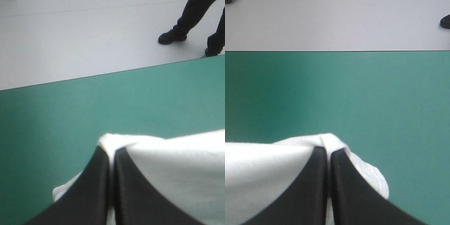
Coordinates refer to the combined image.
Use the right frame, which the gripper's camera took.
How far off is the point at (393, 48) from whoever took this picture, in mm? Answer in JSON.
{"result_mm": 667}
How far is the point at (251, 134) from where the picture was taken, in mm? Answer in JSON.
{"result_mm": 538}
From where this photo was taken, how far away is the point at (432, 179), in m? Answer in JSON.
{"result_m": 0.482}
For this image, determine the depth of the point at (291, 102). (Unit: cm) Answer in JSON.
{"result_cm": 57.7}
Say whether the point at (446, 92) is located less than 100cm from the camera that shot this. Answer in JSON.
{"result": true}
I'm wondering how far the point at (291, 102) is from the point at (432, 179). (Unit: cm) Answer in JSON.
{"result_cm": 35.3}
